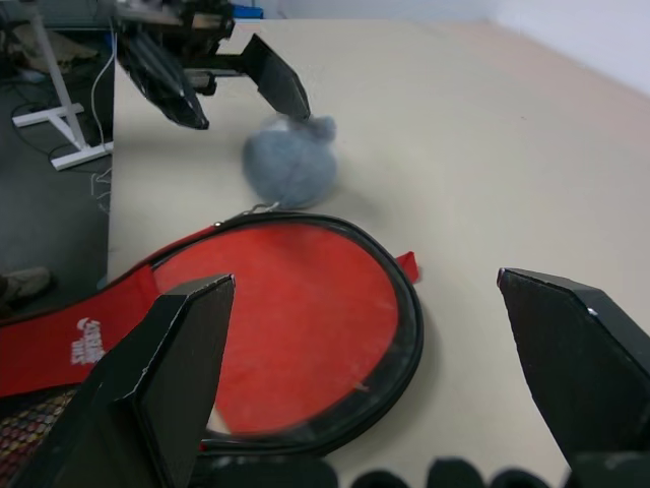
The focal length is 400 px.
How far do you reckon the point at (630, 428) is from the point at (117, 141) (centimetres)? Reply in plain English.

About 44.6 cm, straight-line.

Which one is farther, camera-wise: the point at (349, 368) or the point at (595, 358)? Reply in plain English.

The point at (349, 368) is more distant.

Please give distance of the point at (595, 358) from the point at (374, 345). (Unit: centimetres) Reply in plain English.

roughly 18.4 cm

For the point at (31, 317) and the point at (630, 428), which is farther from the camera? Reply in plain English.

The point at (31, 317) is more distant.

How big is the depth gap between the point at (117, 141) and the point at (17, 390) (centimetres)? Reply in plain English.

20.0 cm, approximately.

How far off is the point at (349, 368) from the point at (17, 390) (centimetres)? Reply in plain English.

Around 17.6 cm.

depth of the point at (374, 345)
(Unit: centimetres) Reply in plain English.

Approximately 24.5 cm.

